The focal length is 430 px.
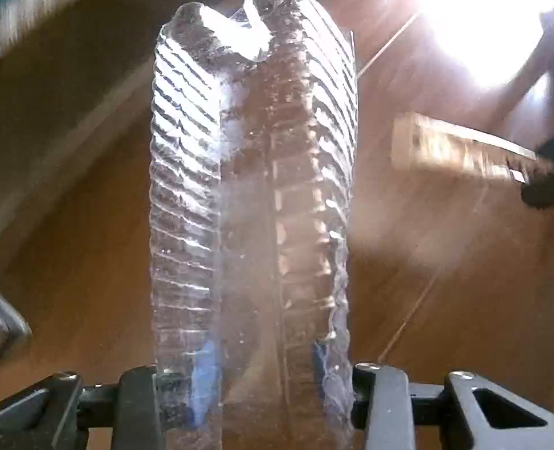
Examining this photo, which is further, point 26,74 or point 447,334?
point 447,334

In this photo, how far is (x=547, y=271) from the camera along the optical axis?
310mm

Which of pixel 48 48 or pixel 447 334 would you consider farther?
pixel 447 334

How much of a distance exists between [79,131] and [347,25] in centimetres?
25.7

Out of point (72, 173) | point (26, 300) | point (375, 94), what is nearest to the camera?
point (72, 173)

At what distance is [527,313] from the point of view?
29.8 centimetres

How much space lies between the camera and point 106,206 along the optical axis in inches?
11.25

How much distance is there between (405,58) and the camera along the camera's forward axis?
1.131 ft

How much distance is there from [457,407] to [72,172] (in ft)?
0.620

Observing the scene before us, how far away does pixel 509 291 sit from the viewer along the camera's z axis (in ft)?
0.985

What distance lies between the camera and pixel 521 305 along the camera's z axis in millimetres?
299

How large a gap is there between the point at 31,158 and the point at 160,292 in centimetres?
14.0

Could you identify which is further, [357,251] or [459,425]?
[357,251]

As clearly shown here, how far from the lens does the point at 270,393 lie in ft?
0.292

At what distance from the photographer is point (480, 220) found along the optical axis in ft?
1.023

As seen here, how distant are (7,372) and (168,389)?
0.790 feet

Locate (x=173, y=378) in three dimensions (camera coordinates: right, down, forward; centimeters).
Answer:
(-2.3, 3.4, 9.0)

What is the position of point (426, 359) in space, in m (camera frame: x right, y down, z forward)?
(0.106, 0.093, 0.278)

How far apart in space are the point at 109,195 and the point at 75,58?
0.362 feet

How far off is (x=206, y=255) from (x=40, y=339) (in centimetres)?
23.1

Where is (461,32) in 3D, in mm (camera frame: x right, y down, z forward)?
(180, -190, 364)

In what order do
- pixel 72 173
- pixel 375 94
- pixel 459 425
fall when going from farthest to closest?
pixel 375 94, pixel 72 173, pixel 459 425

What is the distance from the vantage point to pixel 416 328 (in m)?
0.283
